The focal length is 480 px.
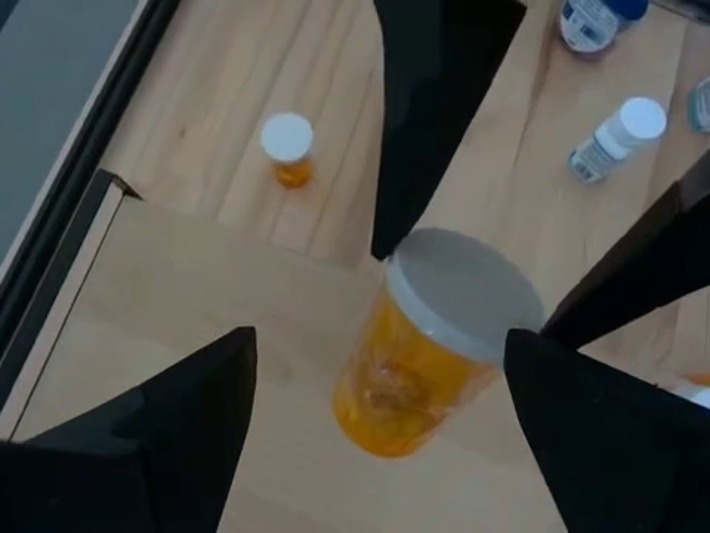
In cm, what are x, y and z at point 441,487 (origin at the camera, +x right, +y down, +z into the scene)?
(4.9, 12.5, 27.0)

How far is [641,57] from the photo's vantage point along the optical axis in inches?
20.42

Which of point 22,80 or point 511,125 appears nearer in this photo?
point 511,125

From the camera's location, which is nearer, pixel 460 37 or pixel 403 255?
pixel 460 37

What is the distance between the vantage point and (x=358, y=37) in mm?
512

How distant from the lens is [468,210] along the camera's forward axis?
0.469 meters

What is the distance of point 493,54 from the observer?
11.5 centimetres

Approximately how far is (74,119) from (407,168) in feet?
5.085

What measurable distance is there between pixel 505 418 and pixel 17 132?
1581 mm

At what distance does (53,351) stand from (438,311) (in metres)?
0.256

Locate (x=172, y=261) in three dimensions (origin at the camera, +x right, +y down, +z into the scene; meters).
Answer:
(-0.113, -0.003, 0.295)

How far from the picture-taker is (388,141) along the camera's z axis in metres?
0.117

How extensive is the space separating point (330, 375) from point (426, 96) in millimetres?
205

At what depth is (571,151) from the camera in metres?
0.489

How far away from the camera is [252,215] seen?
45.8cm

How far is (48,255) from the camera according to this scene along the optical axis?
435 millimetres

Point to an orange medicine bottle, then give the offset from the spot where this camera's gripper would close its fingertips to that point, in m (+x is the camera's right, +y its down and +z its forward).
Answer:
(420, 363), offset (0.010, 0.006, 0.021)

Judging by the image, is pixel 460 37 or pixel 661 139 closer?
pixel 460 37
